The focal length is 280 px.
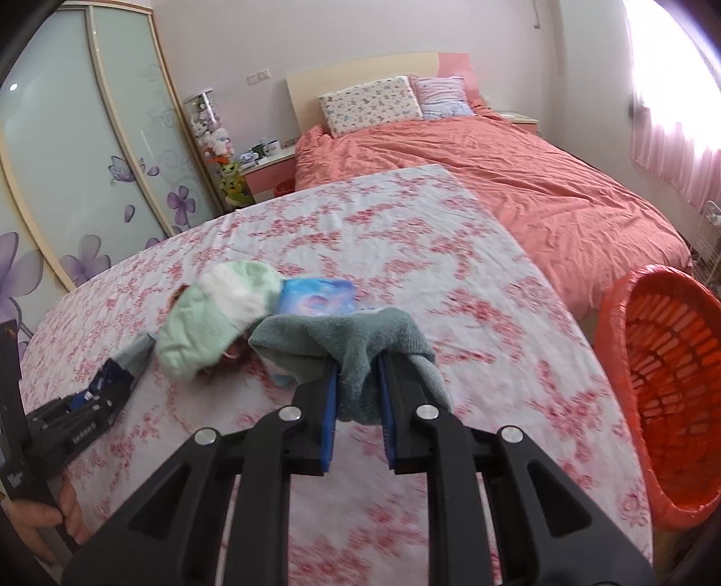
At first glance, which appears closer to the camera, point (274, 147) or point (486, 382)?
point (486, 382)

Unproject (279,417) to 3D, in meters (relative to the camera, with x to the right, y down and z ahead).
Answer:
(-0.023, 0.035, 0.072)

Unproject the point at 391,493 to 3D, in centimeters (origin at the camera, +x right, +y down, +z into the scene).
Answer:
(1.7, 10.1, 11.3)

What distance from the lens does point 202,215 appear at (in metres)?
1.853

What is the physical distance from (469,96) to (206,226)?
2293 millimetres

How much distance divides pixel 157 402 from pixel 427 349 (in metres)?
0.219

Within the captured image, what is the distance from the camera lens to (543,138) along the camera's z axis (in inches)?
82.00

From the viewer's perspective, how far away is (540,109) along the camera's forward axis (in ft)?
6.147

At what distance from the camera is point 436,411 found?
0.247 feet

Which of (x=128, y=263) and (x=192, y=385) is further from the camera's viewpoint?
(x=128, y=263)

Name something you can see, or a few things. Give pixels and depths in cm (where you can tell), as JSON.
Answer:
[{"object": "pale green sock", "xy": [212, 325], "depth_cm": 16.8}, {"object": "orange basket", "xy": [667, 406]}, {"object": "blue tissue pack", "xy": [316, 298], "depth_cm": 18.9}, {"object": "grey-green sock", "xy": [352, 343], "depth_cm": 11.0}]

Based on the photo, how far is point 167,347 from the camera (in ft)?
0.525

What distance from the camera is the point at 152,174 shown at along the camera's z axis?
1.243 m

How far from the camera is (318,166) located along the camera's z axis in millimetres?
1245

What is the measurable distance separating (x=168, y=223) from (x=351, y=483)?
1833mm

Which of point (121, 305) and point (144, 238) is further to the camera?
point (144, 238)

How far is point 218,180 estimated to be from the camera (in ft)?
6.442

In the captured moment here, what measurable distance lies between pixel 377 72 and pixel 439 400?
88.34 inches
